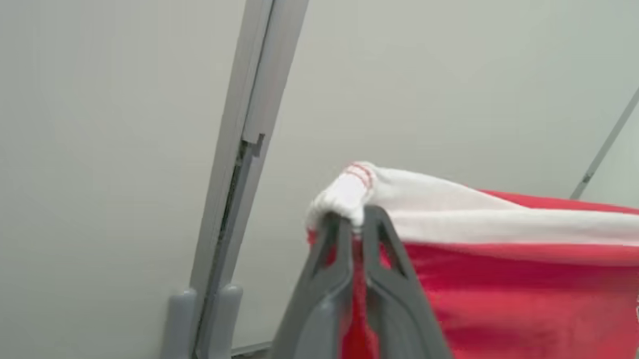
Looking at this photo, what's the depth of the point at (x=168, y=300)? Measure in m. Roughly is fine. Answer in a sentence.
The z-distance from the camera to the point at (x=168, y=300) is 0.60 meters.
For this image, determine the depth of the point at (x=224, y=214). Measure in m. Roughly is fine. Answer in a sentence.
The point at (x=224, y=214) appears at a camera distance of 0.59 meters.
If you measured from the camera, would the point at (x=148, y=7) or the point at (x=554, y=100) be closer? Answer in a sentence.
Comparing the point at (x=148, y=7) and the point at (x=554, y=100), the smaller distance from the camera belongs to the point at (x=148, y=7).
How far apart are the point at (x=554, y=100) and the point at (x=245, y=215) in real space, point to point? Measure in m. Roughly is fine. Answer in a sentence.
The actual distance between the point at (x=554, y=100) and the point at (x=245, y=215) is close to 0.67 meters.
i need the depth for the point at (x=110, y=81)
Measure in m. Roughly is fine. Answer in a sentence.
Relative to the camera, the point at (x=110, y=81) sits at a depth of 0.43 meters.
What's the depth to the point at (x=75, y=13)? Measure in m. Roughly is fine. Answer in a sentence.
The point at (x=75, y=13) is at a depth of 0.39 meters.
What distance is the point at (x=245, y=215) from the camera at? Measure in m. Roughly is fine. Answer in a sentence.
Measured from the camera, the point at (x=245, y=215) is 0.59 meters away.
